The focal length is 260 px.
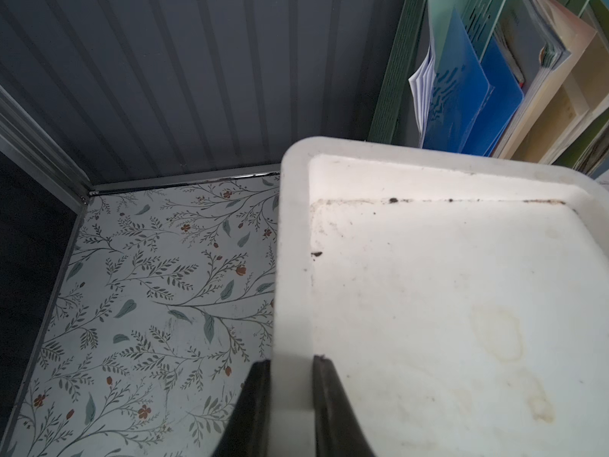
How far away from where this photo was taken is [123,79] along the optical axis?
1.199 feet

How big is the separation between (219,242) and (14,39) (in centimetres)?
35.9

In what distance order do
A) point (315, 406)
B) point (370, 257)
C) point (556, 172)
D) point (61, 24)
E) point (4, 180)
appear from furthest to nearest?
point (4, 180)
point (61, 24)
point (556, 172)
point (370, 257)
point (315, 406)

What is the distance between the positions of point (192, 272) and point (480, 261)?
14.90 inches

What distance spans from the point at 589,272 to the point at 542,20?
0.738ft

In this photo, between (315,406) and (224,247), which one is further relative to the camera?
(224,247)

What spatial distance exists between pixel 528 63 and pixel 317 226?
25.9 centimetres

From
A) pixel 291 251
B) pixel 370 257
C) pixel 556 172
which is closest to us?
pixel 291 251

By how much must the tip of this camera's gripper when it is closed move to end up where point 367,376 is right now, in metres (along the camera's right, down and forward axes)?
(0.033, 0.009, 0.017)

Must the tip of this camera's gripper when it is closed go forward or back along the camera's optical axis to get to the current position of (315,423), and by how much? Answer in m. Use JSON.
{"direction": "back", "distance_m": 0.030}

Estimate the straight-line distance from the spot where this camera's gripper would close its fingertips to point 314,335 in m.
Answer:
0.022

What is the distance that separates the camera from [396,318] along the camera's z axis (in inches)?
4.95

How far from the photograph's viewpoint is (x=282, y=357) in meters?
0.083

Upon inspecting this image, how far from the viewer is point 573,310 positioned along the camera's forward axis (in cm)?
13.7

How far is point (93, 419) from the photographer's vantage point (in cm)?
30.5

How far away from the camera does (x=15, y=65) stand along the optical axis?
0.325 meters

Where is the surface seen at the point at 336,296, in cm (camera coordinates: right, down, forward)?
(1.5, 3.1, 12.6)

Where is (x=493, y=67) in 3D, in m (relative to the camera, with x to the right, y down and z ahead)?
(0.186, -0.149, 0.266)

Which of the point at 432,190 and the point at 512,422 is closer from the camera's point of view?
the point at 512,422

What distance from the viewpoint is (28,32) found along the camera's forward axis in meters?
0.300

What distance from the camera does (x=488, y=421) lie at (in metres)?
0.110

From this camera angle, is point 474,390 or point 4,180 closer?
point 474,390

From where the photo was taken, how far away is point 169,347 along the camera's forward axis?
0.346 m

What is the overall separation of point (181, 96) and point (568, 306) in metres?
0.487

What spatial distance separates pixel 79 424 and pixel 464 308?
0.444 metres

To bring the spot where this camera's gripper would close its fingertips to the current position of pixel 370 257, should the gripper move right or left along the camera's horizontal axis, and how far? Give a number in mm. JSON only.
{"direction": "right", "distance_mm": 41}

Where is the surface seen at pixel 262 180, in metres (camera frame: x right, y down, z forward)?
(-0.084, -0.088, 0.497)
